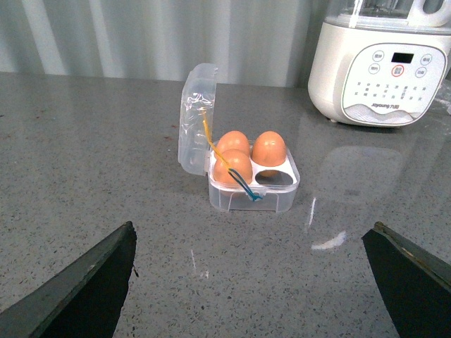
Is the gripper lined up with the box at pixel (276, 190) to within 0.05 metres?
No
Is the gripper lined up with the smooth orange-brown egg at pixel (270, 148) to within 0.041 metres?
No
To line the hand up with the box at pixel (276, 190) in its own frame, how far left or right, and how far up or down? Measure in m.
0.044 metres right, 0.090 metres down
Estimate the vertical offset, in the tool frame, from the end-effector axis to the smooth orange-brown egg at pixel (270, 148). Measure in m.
0.067 metres down
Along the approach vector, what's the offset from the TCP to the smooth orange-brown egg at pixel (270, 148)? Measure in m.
Roughly 0.216 metres
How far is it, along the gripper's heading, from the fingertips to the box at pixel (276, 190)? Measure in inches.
Roughly 6.5 inches
